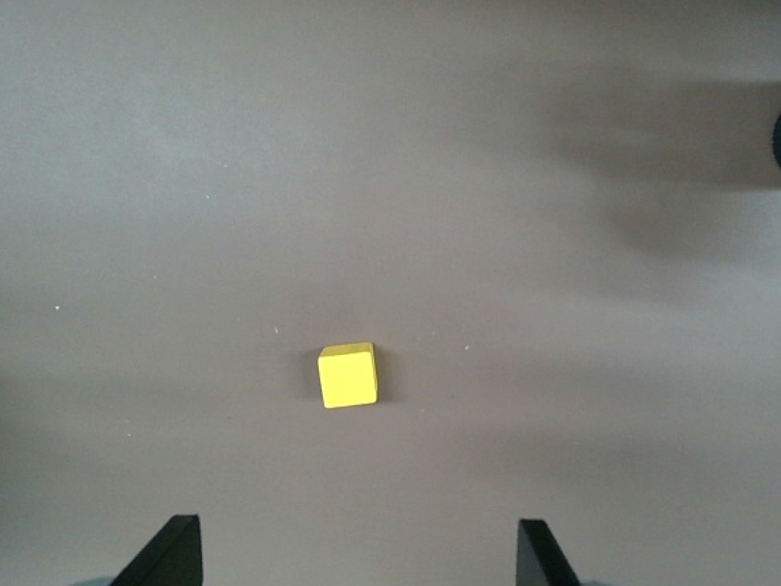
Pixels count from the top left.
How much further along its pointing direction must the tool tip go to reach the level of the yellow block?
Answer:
33.7 centimetres.
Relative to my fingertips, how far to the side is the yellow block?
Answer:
Left by 3.4 centimetres.
